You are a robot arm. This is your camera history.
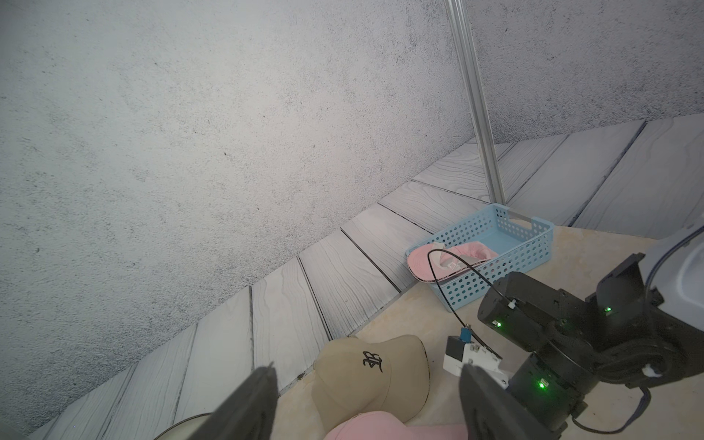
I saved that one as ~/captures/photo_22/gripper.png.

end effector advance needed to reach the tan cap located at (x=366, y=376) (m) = 0.216
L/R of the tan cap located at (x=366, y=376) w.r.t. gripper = right
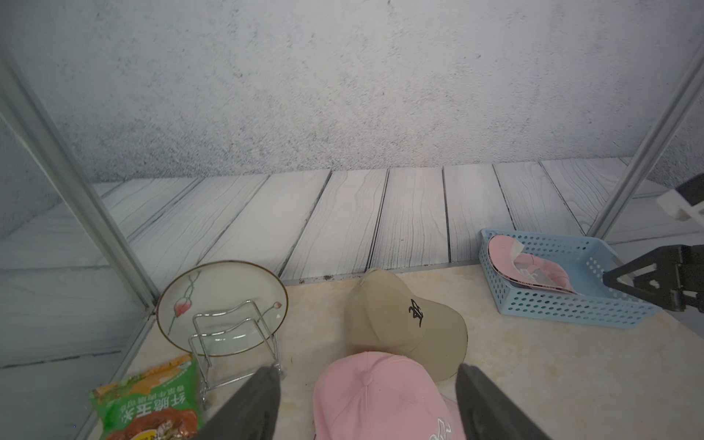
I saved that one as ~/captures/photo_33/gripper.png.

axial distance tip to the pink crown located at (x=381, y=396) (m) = 0.121
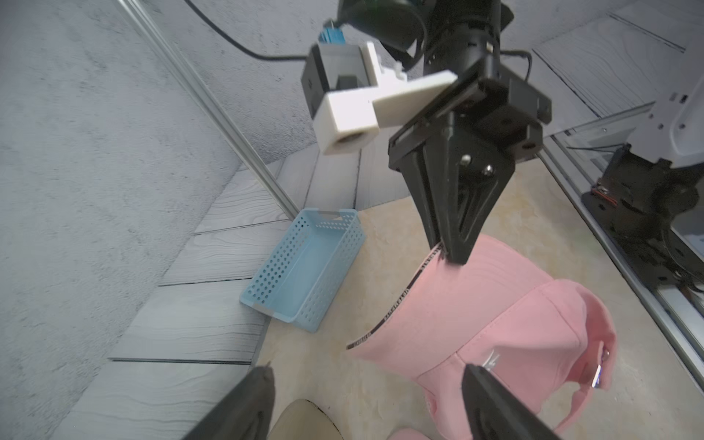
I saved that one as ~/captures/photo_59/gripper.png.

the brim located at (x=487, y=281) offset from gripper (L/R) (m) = right: 0.090
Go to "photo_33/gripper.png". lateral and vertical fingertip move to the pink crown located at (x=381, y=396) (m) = right: 0.025; down: 0.211
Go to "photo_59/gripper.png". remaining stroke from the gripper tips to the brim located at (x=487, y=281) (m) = 0.080
